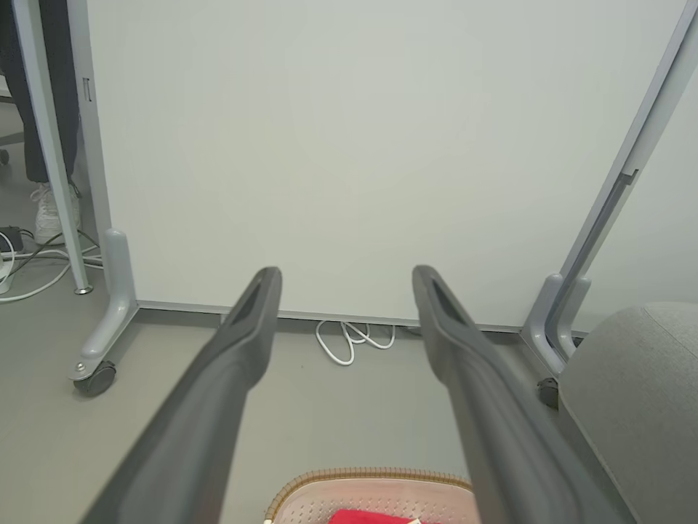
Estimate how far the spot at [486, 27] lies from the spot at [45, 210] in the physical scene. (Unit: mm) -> 1262 mm.
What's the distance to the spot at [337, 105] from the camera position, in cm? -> 60.3 cm.
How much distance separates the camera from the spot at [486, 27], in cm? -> 55.5 cm.
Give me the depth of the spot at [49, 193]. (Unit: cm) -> 106.5 cm.
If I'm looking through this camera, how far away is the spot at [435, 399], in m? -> 0.765 m.
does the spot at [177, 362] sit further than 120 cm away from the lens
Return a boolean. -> False
